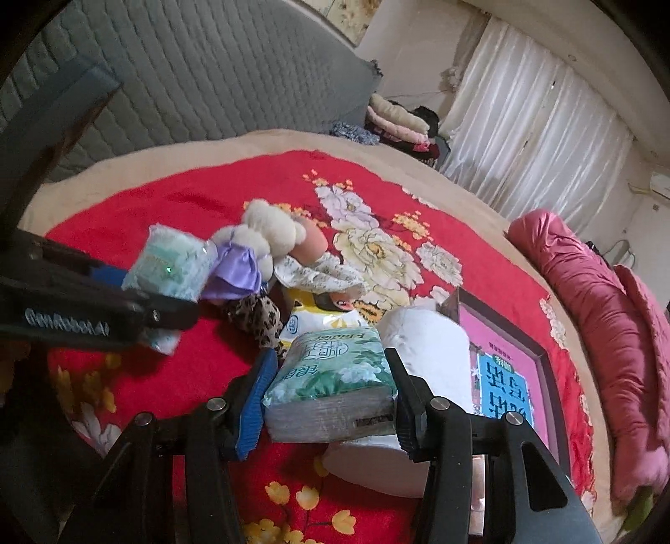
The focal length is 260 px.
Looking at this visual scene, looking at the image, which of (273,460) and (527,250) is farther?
(527,250)

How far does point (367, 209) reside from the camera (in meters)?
0.509

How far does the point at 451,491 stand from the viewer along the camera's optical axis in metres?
0.040

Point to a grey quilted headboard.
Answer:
(188,75)

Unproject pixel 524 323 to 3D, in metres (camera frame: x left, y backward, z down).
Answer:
(-0.407, -0.426, 0.077)

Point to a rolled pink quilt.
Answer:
[606,327]

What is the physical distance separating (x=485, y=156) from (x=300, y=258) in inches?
111.42

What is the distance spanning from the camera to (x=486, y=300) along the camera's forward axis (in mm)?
428

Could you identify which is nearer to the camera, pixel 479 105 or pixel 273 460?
pixel 273 460

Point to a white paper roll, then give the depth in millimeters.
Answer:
[426, 347], 162 millimeters

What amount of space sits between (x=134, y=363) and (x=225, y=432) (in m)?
0.138

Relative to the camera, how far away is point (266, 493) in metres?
0.122

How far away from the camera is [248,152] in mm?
541

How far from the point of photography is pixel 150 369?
0.148 m

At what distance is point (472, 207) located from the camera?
1.101 m

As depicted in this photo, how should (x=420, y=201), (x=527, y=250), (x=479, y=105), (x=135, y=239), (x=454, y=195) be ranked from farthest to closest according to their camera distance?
(x=479, y=105) > (x=454, y=195) > (x=527, y=250) > (x=420, y=201) > (x=135, y=239)

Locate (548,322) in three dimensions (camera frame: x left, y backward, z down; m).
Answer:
(-0.555, -0.481, 0.090)

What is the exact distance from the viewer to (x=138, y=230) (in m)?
0.228

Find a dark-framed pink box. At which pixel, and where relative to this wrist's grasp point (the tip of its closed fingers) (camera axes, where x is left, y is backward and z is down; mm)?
(507, 376), offset (-237, -144, 85)

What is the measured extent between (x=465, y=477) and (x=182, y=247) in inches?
6.66

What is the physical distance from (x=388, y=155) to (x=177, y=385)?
141.1cm
